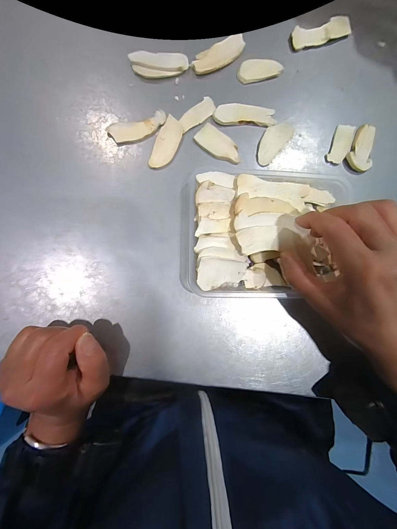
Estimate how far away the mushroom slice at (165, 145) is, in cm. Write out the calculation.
Opposite edges: (174, 117), (154, 169)
True span ≈ 6.1 cm
Apparent span = √((174 − 154)² + (169 − 117)²) = 56 px
Focal length ≈ 230 px
Distance from the camera = focal length × true span ÷ apparent span = 230 × 6.1 ÷ 56 = 25.1 cm
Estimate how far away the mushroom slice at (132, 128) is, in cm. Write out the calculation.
Opposite edges: (107, 135), (166, 118)
True span ≈ 6.7 cm
Apparent span = √((166 − 107)² + (135 − 118)²) = 61 px
Distance from the camera = focal length × true span ÷ apparent span = 230 × 6.7 ÷ 61 = 25.3 cm
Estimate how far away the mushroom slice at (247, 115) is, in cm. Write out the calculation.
Opposite edges: (213, 114), (273, 116)
True span ≈ 6.9 cm
Apparent span = √((273 − 213)² + (116 − 114)²) = 60 px
Distance from the camera = focal length × true span ÷ apparent span = 230 × 6.9 ÷ 60 = 26.4 cm
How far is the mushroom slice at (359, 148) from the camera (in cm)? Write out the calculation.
Opposite edges: (364, 124), (359, 172)
True span ≈ 5.8 cm
Apparent span = √((364 − 359)² + (172 − 124)²) = 48 px
Distance from the camera = focal length × true span ÷ apparent span = 230 × 5.8 ÷ 48 = 27.8 cm
